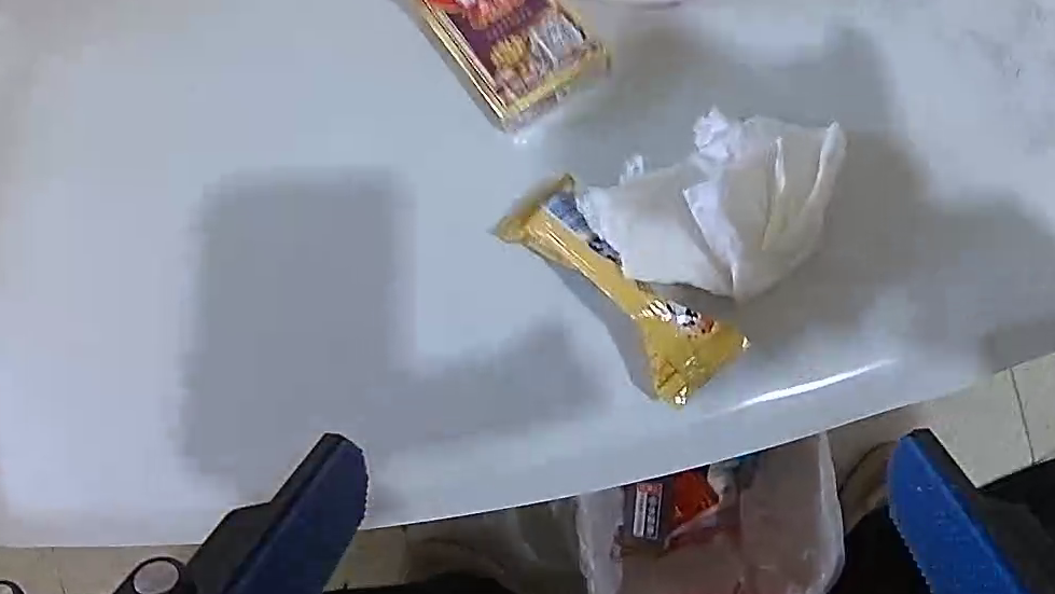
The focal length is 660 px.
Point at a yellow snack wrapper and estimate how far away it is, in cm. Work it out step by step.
Pixel: (644, 314)
Endpoints: (530, 197), (712, 378)
Size in pixels = √((712 − 530)² + (378 − 197)²) = 257 px
True size ≈ 10.5 cm
Distance = focal length × true size ÷ size in pixels = 660 × 10.5 ÷ 257 = 27.0 cm
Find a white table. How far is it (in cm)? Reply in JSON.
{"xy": [203, 130], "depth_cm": 29.8}
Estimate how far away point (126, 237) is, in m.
0.281
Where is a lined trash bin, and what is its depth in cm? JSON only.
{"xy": [709, 551], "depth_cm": 66.6}
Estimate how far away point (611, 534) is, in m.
0.584
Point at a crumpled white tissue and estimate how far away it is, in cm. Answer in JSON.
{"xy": [741, 206], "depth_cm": 26.7}
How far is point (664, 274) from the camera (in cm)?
25.1
